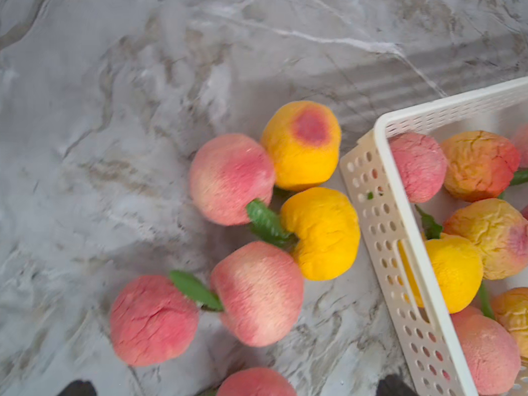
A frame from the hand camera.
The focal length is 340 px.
Suppose a hand passes sideways just in front of the lens, blocking the pink peach at column 233, row 171 later than the wrinkled yellow-orange peach at column 490, row 223. From which side, left or right, did it enter? right
Suppose a bug flipped the camera feed horizontally. Would the wrinkled yellow-orange peach at column 490, row 223 then show up to the right or left of the pink peach at column 233, row 171? left
